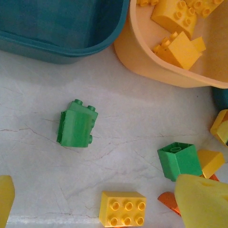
The move that takes the tool tip to the yellow lego at (123, 208), in its own frame, is 1 inch to the right, 4 inches down and 3 inches forward.
Distance from the claw tips to the green lego at (77, 123) is estimated at 3 inches.
